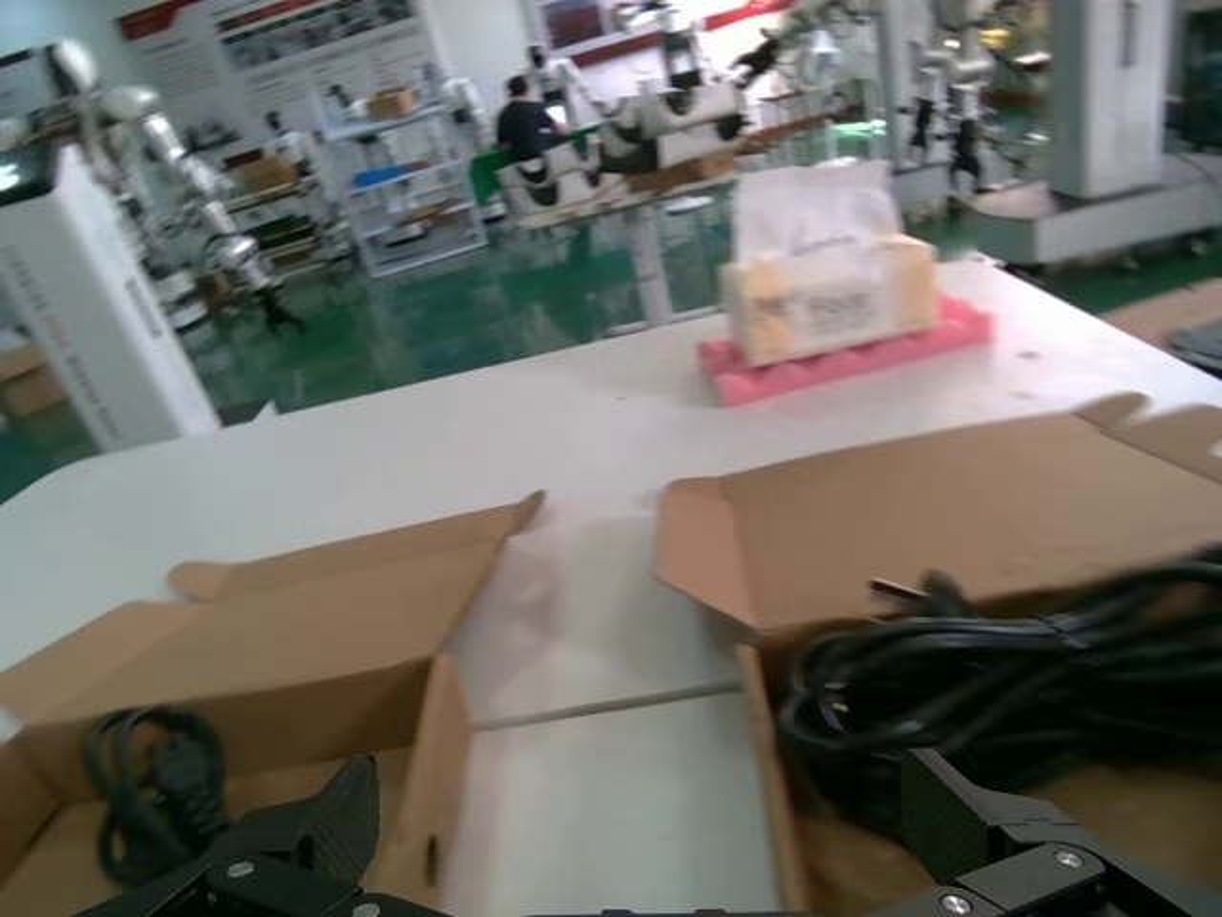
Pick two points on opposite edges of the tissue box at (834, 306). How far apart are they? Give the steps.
True size ≈ 8.1 cm
Opposite edges: (823, 247), (843, 346)
Apparent size = √((843 − 823)² + (346 − 247)²) = 101 px
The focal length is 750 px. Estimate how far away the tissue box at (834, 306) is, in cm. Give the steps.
Distance from the camera = focal length × true size / apparent size = 750 × 8.1 / 101 = 60.1 cm
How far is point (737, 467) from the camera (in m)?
0.546
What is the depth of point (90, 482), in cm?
86.4
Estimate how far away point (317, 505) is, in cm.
66.4
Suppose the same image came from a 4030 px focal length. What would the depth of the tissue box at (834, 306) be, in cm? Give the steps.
Distance from the camera = focal length × true size / apparent size = 4030 × 8.1 / 101 = 323.2 cm
